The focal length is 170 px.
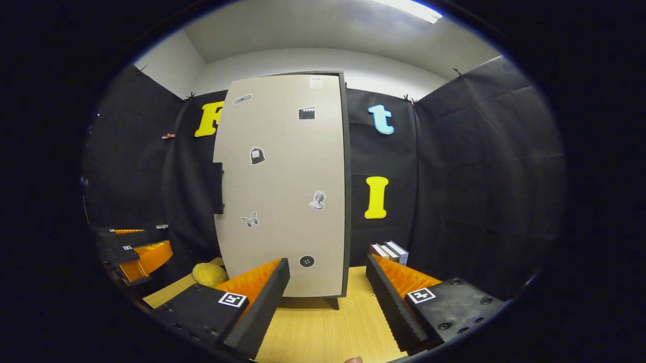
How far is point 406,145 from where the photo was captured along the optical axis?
1.051 meters

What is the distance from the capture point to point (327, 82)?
16.41 inches

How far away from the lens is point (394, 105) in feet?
3.515

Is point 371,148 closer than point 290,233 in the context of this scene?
No

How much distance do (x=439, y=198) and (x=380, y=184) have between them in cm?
41.0

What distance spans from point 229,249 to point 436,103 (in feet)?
4.572

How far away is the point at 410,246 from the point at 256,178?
115.6 centimetres

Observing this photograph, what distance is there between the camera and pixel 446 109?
0.719m

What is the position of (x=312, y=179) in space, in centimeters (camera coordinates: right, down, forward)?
(-2.5, -0.4, 39.3)

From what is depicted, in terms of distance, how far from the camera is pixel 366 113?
3.375 ft

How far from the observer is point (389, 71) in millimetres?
1119

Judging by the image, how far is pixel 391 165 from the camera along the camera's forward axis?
1.033 metres

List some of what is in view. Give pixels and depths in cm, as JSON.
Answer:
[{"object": "door", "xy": [285, 186], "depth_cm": 38.3}]

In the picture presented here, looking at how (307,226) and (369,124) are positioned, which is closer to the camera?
(307,226)

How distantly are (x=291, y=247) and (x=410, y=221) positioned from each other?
3.171 ft

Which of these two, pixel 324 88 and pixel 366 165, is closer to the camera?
pixel 324 88

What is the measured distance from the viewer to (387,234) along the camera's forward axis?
3.298ft

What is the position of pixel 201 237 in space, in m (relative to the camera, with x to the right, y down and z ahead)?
(-0.765, 0.394, 0.757)
